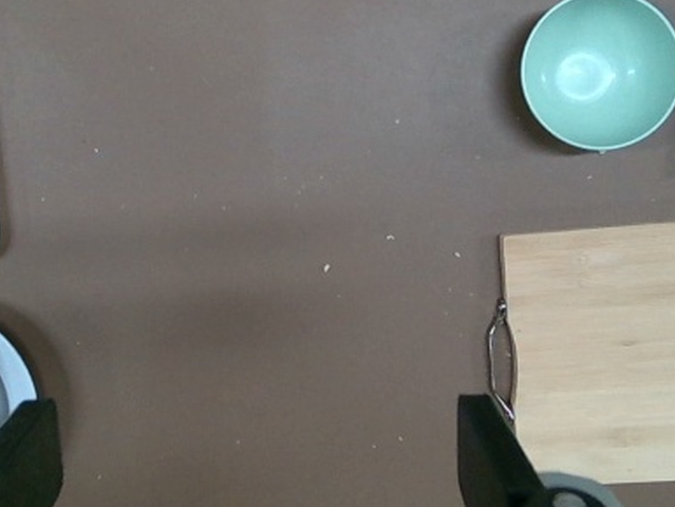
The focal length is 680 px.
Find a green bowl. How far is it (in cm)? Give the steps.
Pixel: (602, 55)
Edge pixels: (545, 127), (658, 13)
Size in the image = √((658 - 545)² + (127 - 13)²) = 161 px
Physical size ≈ 13.0 cm
Depth = focal length · physical size / size in the image = 680 · 13.0 / 161 = 54.9 cm
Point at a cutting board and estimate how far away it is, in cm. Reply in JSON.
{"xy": [647, 352], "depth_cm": 61.0}
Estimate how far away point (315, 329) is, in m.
0.645
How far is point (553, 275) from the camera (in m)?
0.613
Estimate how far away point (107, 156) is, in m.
0.653
